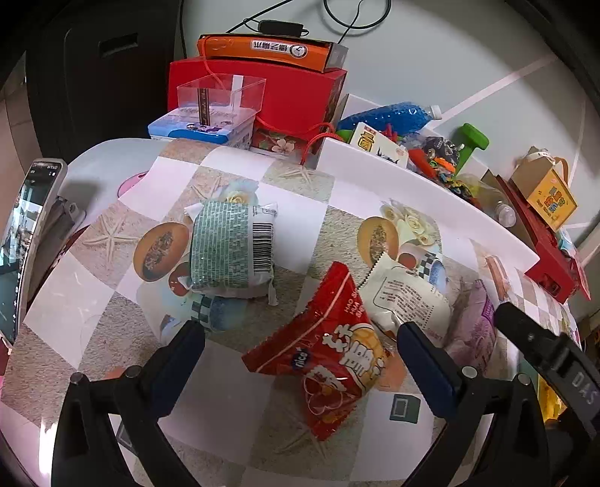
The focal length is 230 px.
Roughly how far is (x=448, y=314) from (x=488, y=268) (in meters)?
0.13

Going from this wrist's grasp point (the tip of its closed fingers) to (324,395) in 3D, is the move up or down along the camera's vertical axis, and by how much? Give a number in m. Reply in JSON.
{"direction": "down", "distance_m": 0.034}

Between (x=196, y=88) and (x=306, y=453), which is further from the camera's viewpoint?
(x=196, y=88)

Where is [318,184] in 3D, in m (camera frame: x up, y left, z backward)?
(0.067, -0.018, -0.202)

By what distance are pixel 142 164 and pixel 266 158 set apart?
0.14m

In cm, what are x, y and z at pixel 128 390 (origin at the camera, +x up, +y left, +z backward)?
(-4.3, 5.6, -5.1)

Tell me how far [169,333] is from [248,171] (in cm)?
14.8

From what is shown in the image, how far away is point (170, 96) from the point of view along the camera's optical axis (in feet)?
0.99

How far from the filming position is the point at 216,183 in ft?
0.60

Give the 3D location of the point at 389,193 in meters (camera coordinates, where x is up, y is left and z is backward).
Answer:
(0.073, -0.104, -0.241)

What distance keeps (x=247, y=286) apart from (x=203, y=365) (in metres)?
0.05

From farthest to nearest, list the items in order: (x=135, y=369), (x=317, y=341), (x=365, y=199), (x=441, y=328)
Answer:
(x=365, y=199), (x=441, y=328), (x=317, y=341), (x=135, y=369)

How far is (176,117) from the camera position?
0.873 feet

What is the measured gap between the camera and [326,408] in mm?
94

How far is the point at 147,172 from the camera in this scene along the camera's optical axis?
0.19 meters

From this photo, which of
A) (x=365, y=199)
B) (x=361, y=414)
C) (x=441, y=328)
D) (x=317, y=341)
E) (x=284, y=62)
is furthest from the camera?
(x=284, y=62)

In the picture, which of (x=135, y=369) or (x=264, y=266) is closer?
(x=135, y=369)

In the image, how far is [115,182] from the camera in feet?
0.58

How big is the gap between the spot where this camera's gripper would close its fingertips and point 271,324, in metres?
0.02

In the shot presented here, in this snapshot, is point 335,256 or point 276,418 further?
point 335,256

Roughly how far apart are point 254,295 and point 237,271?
0.02 meters

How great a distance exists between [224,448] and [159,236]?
153 millimetres

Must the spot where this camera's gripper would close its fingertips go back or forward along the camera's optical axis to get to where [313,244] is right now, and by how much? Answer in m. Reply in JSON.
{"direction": "forward", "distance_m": 0.044}

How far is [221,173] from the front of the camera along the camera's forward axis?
0.19m

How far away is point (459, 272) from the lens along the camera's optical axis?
0.626 ft

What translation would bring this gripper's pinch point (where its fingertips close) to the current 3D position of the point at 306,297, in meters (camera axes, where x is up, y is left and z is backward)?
(0.008, -0.006, -0.024)

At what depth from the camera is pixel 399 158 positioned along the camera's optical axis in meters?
0.32
